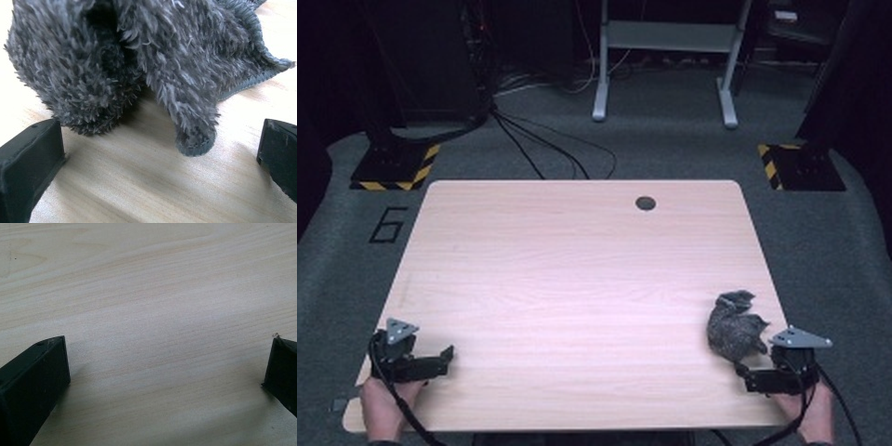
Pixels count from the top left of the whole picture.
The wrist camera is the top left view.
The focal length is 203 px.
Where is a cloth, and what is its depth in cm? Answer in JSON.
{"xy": [141, 64], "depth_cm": 6.4}
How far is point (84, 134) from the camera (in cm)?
10.1
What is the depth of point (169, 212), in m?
0.088
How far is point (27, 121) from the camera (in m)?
0.107
